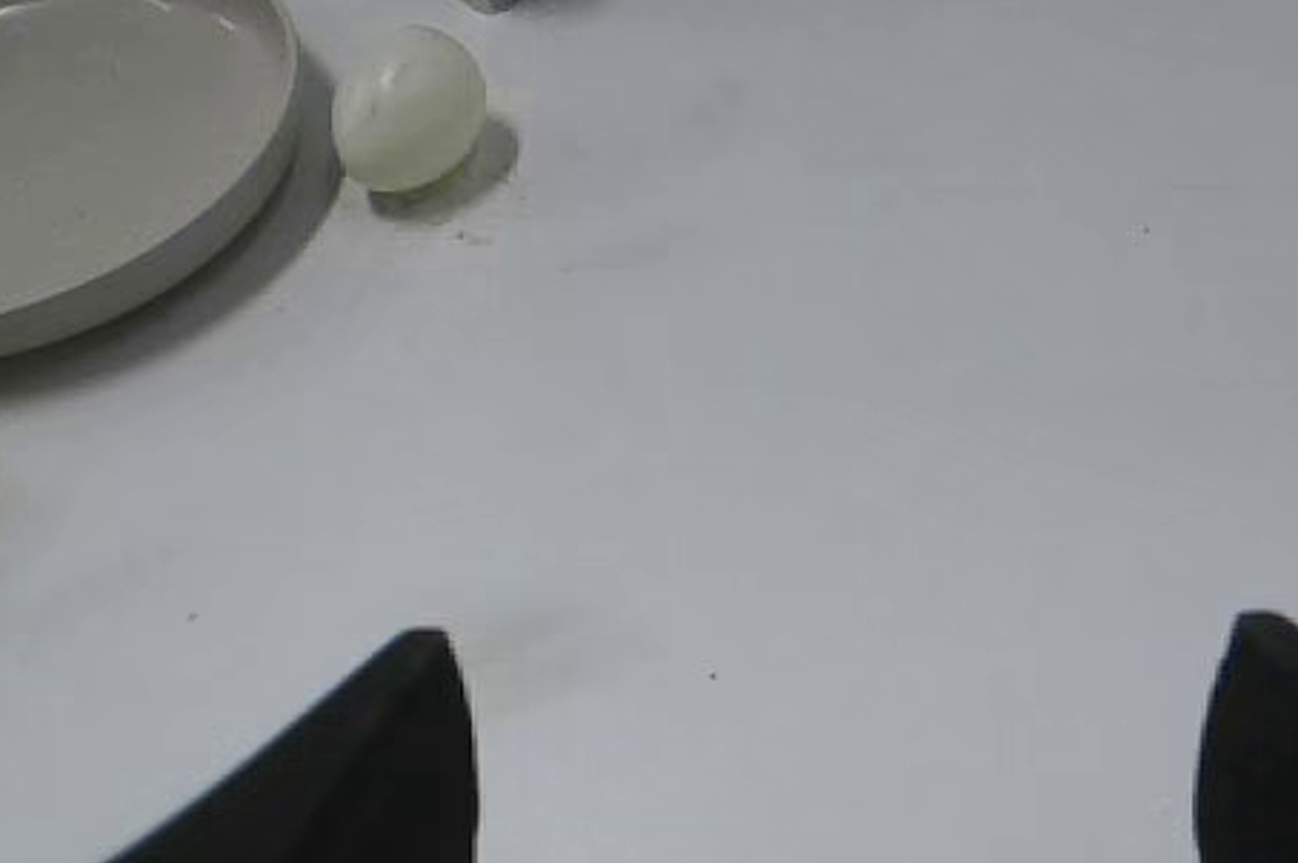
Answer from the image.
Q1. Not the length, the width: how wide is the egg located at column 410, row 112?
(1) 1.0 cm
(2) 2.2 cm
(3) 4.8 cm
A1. (3)

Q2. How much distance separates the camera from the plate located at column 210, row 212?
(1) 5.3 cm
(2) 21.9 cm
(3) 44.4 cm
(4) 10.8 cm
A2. (3)

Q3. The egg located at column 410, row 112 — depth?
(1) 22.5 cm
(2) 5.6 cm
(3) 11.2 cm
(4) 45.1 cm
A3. (4)

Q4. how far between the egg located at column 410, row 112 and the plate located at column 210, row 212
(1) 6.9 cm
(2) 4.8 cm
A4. (1)

